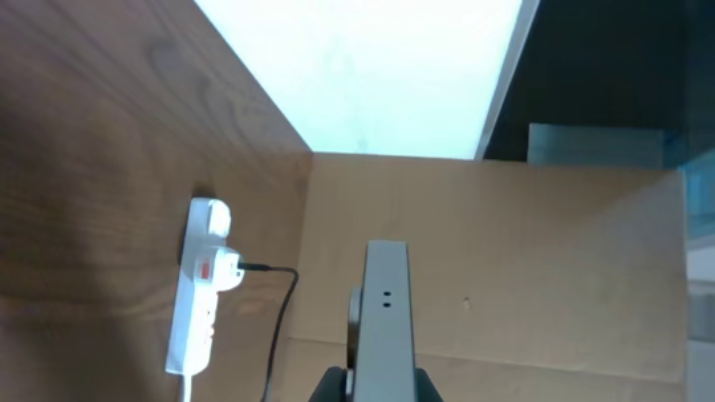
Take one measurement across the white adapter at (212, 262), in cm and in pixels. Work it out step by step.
Actual size ≈ 21.2 cm
Endpoints: (197, 373), (221, 202)
Apparent size = √((221 - 197)² + (373 - 202)²) = 173 px
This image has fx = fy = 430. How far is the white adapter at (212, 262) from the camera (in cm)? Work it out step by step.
Distance = focal length · actual size / apparent size = 430 · 21.2 / 173 = 52.7 cm
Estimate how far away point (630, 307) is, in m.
0.815
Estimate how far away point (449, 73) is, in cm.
59.4
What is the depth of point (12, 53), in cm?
29.1
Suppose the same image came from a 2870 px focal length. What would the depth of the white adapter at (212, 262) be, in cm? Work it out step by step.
Distance = focal length · actual size / apparent size = 2870 · 21.2 / 173 = 351.7 cm
